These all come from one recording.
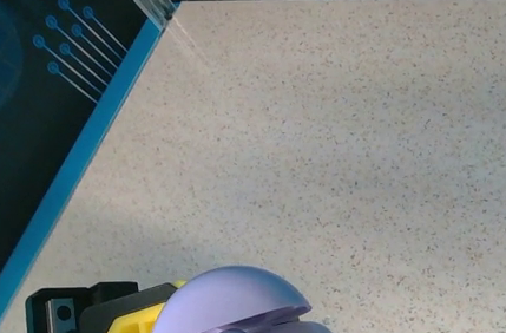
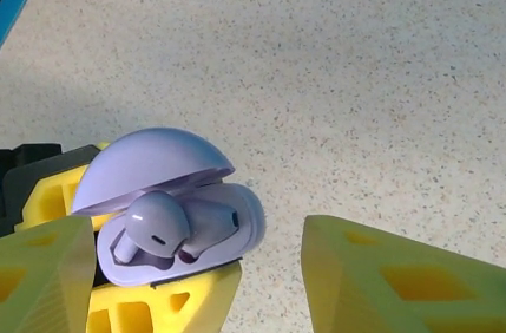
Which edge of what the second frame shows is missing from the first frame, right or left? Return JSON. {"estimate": "right"}
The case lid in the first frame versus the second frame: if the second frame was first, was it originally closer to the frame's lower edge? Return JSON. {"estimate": "no"}
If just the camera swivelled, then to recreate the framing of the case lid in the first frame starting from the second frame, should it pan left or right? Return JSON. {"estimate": "left"}
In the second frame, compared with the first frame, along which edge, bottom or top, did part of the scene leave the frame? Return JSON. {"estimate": "top"}
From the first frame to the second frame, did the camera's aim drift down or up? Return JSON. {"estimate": "down"}
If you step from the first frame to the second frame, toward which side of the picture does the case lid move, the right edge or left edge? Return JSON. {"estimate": "left edge"}
